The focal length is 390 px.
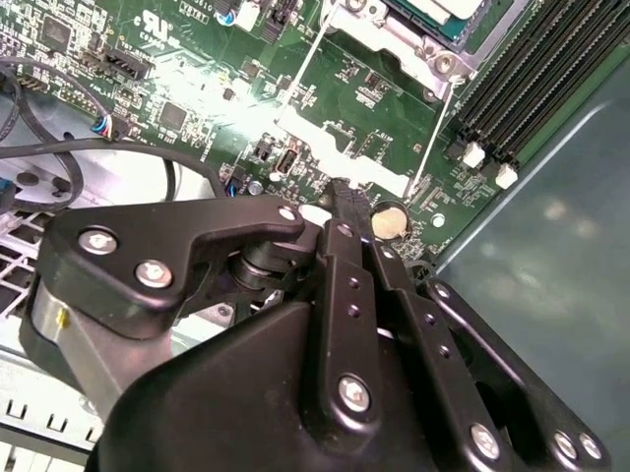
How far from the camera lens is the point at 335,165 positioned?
0.659 feet

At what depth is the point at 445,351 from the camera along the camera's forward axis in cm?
8.5

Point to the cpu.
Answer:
(433, 11)

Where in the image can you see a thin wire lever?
[314,47]

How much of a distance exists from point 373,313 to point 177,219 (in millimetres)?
49

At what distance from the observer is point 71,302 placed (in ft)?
0.224

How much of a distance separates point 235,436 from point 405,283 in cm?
7.1

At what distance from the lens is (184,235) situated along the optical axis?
0.084 m

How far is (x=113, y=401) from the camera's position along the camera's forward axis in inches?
2.45

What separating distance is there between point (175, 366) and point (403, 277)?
7.3 cm

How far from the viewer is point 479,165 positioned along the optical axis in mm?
183

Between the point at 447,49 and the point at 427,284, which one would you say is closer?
the point at 427,284

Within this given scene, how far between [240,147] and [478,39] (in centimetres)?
11.9

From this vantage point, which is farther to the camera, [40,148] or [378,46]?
[40,148]

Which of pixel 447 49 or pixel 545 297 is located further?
pixel 545 297

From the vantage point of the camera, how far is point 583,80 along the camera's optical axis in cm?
17.2

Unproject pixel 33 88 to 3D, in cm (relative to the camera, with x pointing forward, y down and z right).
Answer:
(18.5, -6.9, -13.4)

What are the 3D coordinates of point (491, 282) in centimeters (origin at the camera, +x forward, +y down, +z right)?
(18.8, 2.4, 8.6)

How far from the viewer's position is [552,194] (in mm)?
176
